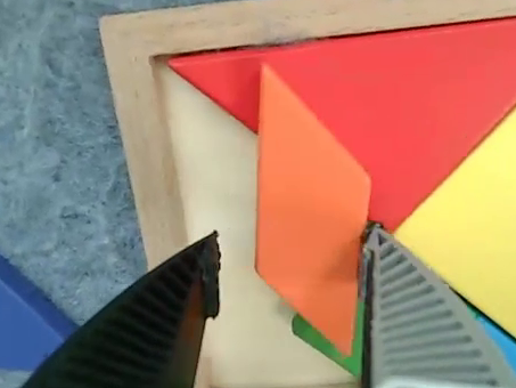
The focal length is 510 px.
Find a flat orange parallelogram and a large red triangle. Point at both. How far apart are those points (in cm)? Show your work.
Flat orange parallelogram: pixel (311, 197), depth: about 12.1 cm
Large red triangle: pixel (432, 96), depth: about 11.8 cm
Gap in the image plane: about 3.6 cm
Depth gap = 12.1 - 11.8 = 0.3 cm
Straight-line distance = sqrt(gap in the image plane^2 + depth gap^2) = sqrt(3.6^2 + 0.3^2) = 3.6 cm
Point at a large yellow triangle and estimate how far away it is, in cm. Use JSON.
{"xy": [509, 219], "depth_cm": 12.7}
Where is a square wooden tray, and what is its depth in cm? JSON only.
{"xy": [129, 129], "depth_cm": 12.3}
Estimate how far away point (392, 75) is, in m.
0.117
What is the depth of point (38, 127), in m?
0.133
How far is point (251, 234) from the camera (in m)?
0.140
